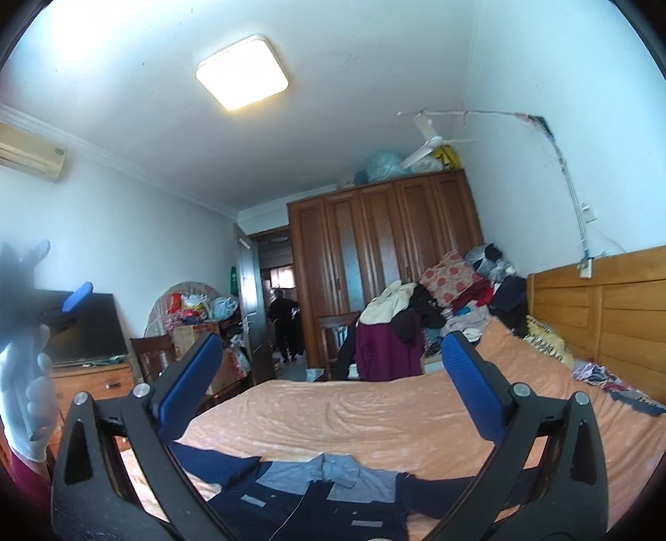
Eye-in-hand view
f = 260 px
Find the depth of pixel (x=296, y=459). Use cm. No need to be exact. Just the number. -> 75
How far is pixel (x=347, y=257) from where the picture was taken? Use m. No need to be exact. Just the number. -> 2.84
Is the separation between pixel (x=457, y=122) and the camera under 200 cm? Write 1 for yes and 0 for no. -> 0
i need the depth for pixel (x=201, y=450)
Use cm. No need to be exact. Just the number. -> 76
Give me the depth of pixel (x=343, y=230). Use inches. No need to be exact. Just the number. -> 113
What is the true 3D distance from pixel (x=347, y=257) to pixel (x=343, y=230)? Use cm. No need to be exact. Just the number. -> 31
